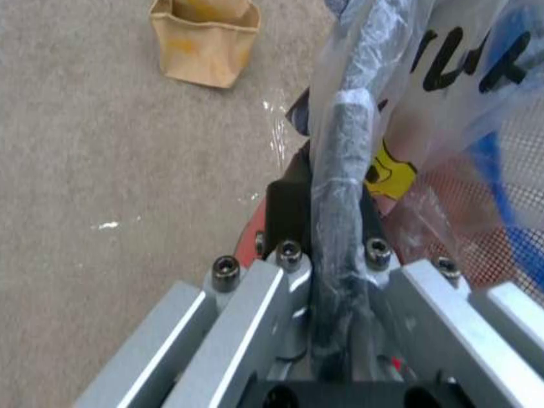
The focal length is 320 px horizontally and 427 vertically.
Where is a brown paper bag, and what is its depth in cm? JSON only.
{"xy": [205, 24], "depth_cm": 50.3}
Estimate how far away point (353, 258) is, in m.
0.094
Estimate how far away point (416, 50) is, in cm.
12.8
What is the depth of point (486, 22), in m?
0.132
